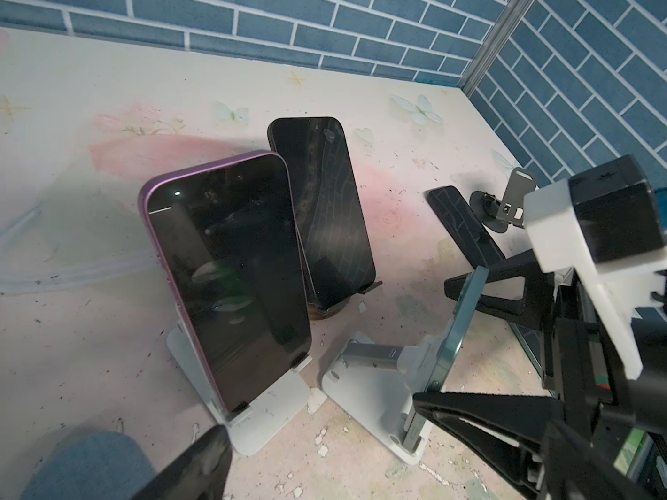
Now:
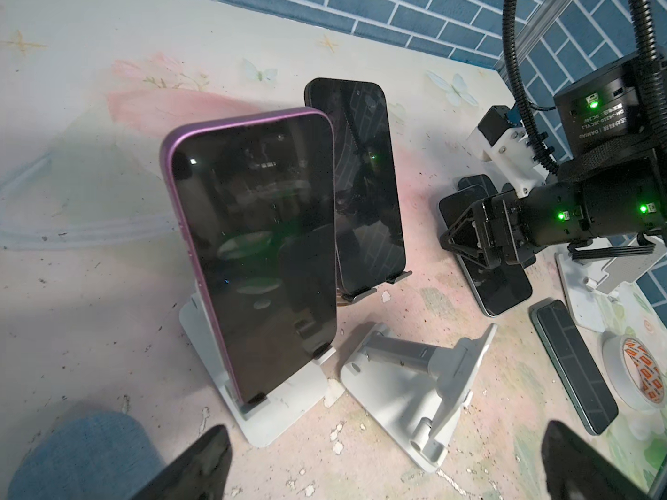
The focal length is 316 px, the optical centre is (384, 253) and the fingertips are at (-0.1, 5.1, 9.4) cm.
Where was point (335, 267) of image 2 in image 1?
[303, 282]
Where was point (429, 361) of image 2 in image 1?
[398, 358]
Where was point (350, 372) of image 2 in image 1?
[330, 379]
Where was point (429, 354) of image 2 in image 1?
[398, 352]
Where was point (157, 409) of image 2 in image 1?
[150, 429]
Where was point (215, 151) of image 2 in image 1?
[184, 194]
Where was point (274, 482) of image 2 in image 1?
[263, 487]
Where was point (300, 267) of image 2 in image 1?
[273, 286]
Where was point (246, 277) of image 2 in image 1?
[220, 296]
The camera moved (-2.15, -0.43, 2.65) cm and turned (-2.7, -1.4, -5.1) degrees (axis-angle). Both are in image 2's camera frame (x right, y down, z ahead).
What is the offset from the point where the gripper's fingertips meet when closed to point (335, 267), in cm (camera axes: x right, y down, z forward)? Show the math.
In image 1: (303, 282)
Lens distortion: small
Corrected for the turn = (303, 282) rotated by (2.7, 1.4, 5.1) degrees = (310, 260)
Parallax in x = 310 − 335 = -25 px
Pixels from centre = 310 − 384 = -74 px
Depth = (focal length × move right − pixels from centre × move ahead) / parallax = (316 × (-2.15) − (-74) × 2.65) / (-25) = (-679.4 − (-196.1)) / (-25) = -483.3 / (-25) = 19.3 cm
Right of the camera = (x − centre x) × depth / focal length = (335 − 384) × 19.3 / 316 = -3.0 cm
Down from the camera = (y − centre y) × depth / focal length = (267 − 253) × 19.3 / 316 = 0.9 cm
From the fingertips = (right, down, depth) − fingertips = (-3.0, 0.9, 19.3) − (-0.1, 5.1, 9.4) = (-2.9, -4.2, 9.9) cm
Between the fingers? no
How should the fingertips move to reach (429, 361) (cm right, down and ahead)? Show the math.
In image 1: (398, 358)
Lens distortion: small
Corrected for the turn = (398, 358) rotated by (2.7, 1.4, 5.1) degrees = (397, 343)
Parallax in x = 397 − 429 = -32 px
Pixels from centre = 397 − 384 = 13 px
Depth = (focal length × move right − pixels from centre × move ahead) / parallax = (316 × (-2.15) − 13 × 2.65) / (-32) = (-679.4 − 34.45) / (-32) = -713.85 / (-32) = 22.3 cm
Right of the camera ≈ 3.2 cm
Down from the camera ≈ 7.1 cm
From the fingertips = (right, down, depth) − fingertips = (3.2, 7.1, 22.3) − (-0.1, 5.1, 9.4) = (3.3, 2.0, 12.9) cm
Between the fingers? no
